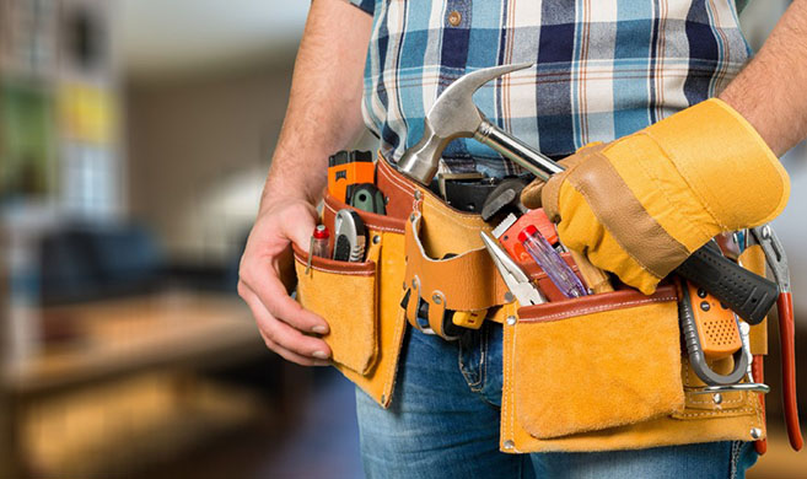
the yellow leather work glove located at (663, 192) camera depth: 0.71 m
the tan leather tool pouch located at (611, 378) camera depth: 0.77 m
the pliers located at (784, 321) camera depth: 0.83 m
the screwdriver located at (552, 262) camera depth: 0.81 m
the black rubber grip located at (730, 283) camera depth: 0.74 m
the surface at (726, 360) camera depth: 0.78 m
